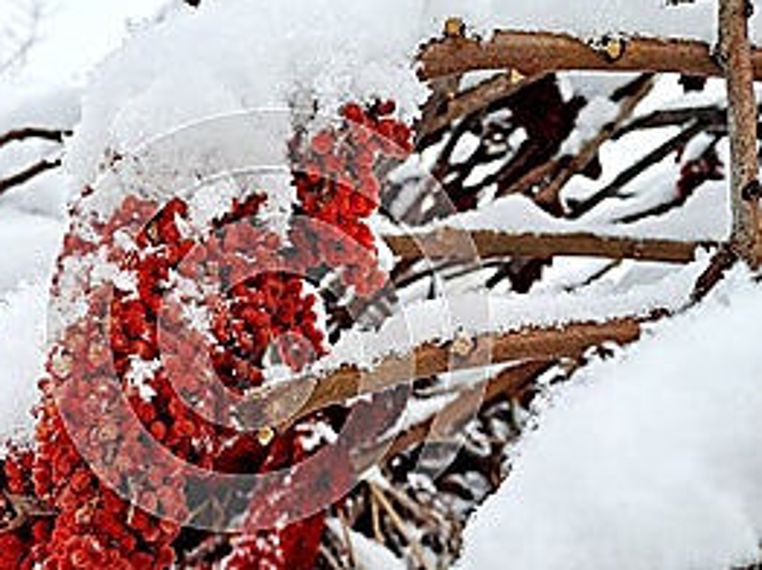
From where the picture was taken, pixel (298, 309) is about 25.2 inches away.
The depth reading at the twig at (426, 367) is 25.2 inches.
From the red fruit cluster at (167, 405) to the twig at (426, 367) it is 3.6 inches.
